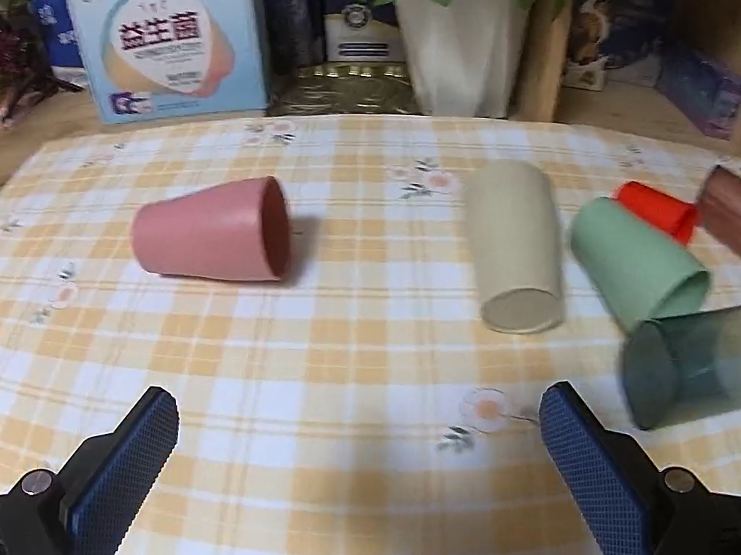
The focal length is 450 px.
If only the left half of the picture were kept, would the beige cup located at <511, 216> be cropped out?
=> yes
Suppose the robot is aiming for the beige cup located at <511, 216> but is positioned above the teal cup located at <644, 276> by mistake. To fix this, should it move left or right?
=> left
In image pixel coordinates, with x growing rightward, does the teal cup located at <644, 276> have a larger x value than the pink cup located at <223, 233>?
=> yes
